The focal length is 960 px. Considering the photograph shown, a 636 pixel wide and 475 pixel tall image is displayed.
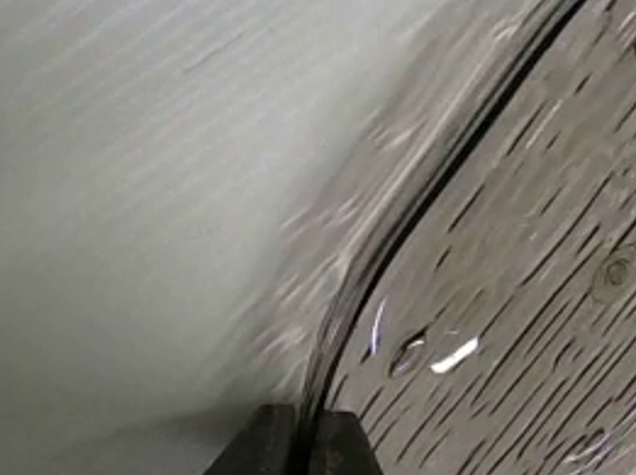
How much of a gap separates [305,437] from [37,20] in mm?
76

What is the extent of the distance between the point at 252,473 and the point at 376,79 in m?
0.054

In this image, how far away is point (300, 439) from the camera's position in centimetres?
14.8

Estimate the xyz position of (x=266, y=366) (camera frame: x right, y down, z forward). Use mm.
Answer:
(-8, 19, 142)

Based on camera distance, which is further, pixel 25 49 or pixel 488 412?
pixel 488 412

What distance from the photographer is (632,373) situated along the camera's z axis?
7.64 inches

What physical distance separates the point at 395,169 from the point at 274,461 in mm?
45

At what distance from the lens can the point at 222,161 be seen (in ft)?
0.406

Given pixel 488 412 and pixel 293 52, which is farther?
pixel 488 412

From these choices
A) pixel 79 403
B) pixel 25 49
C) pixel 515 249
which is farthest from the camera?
pixel 515 249

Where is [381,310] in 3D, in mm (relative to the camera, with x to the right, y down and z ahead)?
(10, 12, 148)

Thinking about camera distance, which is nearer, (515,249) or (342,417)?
(342,417)

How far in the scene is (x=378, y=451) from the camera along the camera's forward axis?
0.163 m

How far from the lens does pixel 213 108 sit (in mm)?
120

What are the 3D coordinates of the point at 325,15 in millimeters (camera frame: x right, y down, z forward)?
(1, -27, 122)

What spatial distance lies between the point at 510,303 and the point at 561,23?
4.8cm

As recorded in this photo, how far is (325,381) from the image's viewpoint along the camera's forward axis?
0.149 meters

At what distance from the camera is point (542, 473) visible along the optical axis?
0.194 m

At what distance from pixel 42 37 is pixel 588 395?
0.130 m

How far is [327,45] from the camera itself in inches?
4.88

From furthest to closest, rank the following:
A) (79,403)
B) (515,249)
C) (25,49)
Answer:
1. (515,249)
2. (79,403)
3. (25,49)

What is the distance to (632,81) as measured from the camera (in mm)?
154

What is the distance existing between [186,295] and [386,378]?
0.042 metres
